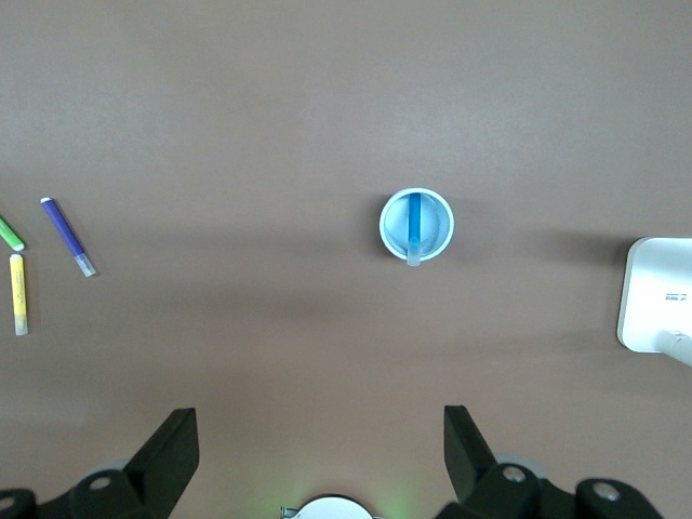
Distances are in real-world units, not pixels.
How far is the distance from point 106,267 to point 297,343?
12.63 inches

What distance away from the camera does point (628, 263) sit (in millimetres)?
585

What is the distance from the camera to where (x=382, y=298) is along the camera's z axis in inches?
24.69

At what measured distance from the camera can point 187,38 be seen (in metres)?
0.57

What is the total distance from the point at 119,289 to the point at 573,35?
745 mm

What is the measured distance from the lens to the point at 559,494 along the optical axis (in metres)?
0.10

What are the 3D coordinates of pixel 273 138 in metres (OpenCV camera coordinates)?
(-0.107, -0.174, 0.594)

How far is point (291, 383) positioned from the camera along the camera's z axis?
2.177 ft

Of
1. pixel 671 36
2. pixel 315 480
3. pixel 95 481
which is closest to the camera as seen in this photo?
pixel 95 481

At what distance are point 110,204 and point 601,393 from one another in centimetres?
79.8

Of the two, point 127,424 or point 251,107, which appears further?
point 127,424

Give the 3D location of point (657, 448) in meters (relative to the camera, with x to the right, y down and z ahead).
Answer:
(0.480, 0.290, 0.644)

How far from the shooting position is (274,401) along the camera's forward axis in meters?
0.67

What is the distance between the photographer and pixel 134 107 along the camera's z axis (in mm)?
598

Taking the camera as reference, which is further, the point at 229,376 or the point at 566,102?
the point at 229,376

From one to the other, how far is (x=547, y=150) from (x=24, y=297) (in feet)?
2.71

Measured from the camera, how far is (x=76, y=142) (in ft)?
2.01
